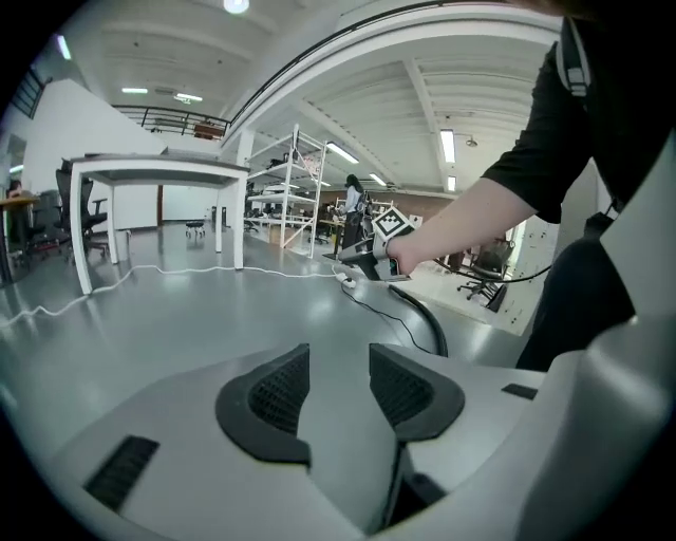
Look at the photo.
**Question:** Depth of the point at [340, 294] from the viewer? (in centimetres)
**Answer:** Around 102.9cm.

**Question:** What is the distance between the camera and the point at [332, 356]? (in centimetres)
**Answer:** Around 53.3cm.

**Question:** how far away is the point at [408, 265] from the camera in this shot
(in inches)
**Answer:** Around 13.2in.

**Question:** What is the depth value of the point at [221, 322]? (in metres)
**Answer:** Around 0.571m.

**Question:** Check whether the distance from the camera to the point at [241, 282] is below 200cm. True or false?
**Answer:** True.

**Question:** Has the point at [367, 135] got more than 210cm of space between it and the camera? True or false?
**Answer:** True.

